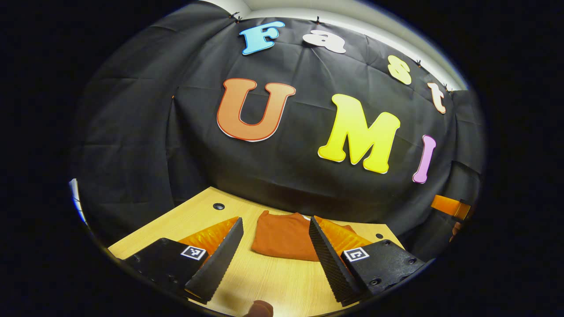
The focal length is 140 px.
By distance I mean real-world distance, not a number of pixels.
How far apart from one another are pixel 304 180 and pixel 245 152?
0.28m

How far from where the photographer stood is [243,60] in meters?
0.48

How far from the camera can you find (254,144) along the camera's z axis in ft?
1.85

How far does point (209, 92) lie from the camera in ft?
1.67

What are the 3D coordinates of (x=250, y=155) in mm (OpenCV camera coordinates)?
(-129, -27, 583)

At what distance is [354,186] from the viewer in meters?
0.57

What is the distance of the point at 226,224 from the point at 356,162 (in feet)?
1.83

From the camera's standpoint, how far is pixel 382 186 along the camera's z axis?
1.813 feet

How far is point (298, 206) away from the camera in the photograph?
2.132ft

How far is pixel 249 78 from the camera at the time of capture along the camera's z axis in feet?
1.65

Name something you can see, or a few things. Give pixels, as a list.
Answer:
- wooden table (194, 220)
- orange garment (282, 235)

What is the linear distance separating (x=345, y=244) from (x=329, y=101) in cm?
54.8

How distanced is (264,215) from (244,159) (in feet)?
1.02

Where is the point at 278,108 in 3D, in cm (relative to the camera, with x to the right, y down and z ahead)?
(-0.9, -23.5, 51.8)

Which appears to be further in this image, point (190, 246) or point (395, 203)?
point (395, 203)

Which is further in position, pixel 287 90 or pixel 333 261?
pixel 287 90

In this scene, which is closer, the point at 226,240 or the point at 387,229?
the point at 226,240

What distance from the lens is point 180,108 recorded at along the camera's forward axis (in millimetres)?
507
